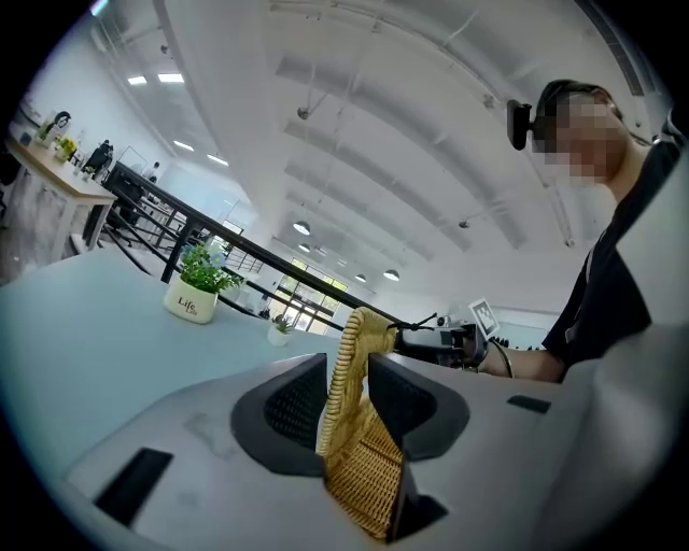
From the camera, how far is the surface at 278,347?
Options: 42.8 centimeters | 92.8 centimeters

42.8 centimeters

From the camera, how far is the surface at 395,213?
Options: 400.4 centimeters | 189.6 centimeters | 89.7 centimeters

400.4 centimeters

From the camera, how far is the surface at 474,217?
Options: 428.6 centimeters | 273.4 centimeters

273.4 centimeters

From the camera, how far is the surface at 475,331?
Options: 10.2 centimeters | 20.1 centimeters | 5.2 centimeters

20.1 centimeters

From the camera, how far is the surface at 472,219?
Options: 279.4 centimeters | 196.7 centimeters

279.4 centimeters

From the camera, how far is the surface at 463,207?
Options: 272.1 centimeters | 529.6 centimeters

272.1 centimeters

